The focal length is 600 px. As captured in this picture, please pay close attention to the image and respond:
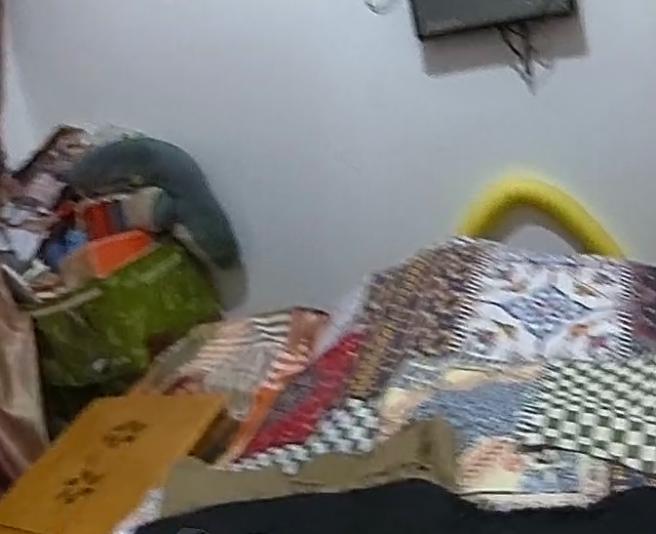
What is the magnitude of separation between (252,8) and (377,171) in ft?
2.024

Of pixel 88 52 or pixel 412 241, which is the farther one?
pixel 88 52

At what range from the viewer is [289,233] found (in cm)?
183.8

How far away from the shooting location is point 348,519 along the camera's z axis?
1.350 feet

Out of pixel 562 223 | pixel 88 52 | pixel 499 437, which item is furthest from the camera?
pixel 88 52

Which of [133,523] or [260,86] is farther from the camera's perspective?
[260,86]

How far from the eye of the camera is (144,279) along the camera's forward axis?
170.2 centimetres

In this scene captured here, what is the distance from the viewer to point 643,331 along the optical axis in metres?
0.602

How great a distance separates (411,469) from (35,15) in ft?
7.364

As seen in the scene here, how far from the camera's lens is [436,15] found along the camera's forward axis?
1.386 m

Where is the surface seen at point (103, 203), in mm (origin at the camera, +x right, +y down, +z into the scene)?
(-692, -211, 1762)

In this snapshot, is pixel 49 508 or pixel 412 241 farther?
pixel 412 241

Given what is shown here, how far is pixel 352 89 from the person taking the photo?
5.292 feet

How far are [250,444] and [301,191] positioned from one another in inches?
45.19

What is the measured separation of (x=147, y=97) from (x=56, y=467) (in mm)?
1319

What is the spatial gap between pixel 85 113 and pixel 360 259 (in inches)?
44.91

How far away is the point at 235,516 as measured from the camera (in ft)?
1.592

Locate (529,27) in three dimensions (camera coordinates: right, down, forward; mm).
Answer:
(465, -614, 1370)

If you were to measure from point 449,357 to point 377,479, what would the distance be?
0.233 meters

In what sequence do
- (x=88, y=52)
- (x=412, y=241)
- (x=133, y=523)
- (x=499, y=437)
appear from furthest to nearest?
1. (x=88, y=52)
2. (x=412, y=241)
3. (x=133, y=523)
4. (x=499, y=437)

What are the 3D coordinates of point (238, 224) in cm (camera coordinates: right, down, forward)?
(-28.5, -13.8, 189.4)

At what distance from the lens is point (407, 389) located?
63.1 centimetres

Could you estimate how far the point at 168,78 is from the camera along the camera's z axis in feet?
5.988
